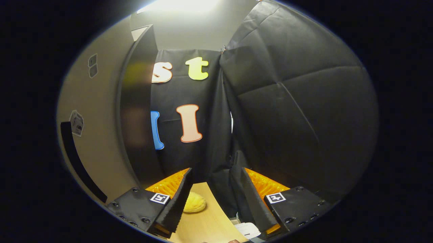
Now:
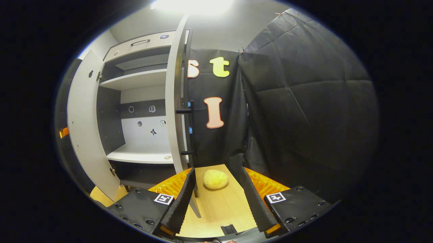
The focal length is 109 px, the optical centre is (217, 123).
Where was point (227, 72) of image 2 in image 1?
[206, 74]
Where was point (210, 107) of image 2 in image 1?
[184, 117]
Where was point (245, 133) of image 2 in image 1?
[229, 146]
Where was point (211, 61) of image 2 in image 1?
[187, 62]
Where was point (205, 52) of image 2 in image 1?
[180, 53]
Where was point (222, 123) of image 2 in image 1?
[200, 136]
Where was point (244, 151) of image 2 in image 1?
[229, 167]
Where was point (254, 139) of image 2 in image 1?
[241, 152]
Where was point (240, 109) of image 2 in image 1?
[222, 117]
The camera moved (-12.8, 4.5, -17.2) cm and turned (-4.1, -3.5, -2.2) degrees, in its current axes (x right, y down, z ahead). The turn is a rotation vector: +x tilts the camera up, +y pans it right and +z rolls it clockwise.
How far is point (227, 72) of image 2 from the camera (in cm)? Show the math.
In image 1: (206, 74)
Lens distortion: too large to triangulate
Depth by eye ≈ 97.6 cm
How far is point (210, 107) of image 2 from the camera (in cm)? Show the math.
In image 1: (184, 117)
Lens distortion: small
With the camera's turn undone = (184, 117) rotated by (4.1, 3.5, 2.2) degrees = (191, 108)
Shift in x = 191 - 210 = -19 px
Pixels from centre = 191 - 217 = -26 px
Depth = (focal length * move right - pixels from centre * move ahead) / shift = (109 * (-12.8) - (-26) * (-17.2)) / (-19) = (-1395.2 - 447.2) / (-19) = -1842.4 / (-19) = 97.0 cm
